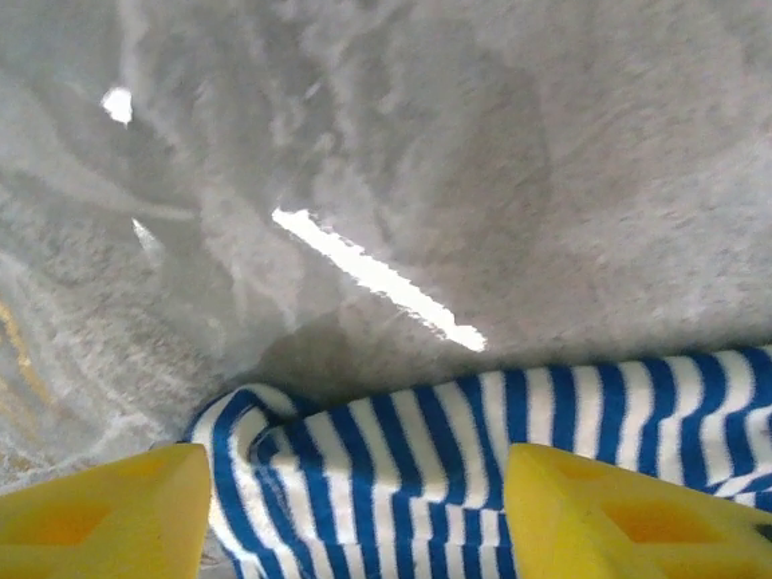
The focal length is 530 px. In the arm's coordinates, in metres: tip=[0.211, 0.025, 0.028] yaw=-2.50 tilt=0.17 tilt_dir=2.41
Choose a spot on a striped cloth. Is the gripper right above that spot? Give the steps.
Striped cloth: pixel (365, 496)
Going straight down, the gripper lands at: (354, 396)
Gap right in the image ≈ 0.002 m
Gap up in the image ≈ -0.018 m
Image right, in the arm's axes = (cos(yaw), sin(yaw)) = (cos(-2.50), sin(-2.50)) = (-0.801, -0.598)
Image up, in the arm's axes = (-sin(yaw), cos(yaw)) = (0.598, -0.801)
Move = gap right × image right + gap up × image up = 0.002 × (-0.801, -0.598) + (-0.018) × (0.598, -0.801) = (-0.012, 0.013) m
Target = tip + move = (0.211, 0.025) + (-0.012, 0.013) = (0.199, 0.038) m
Distance to move = √((-0.012)² + 0.013²) = 0.018 m
Lined up (within 0.02 m)? 0.018 < 0.02, so yes
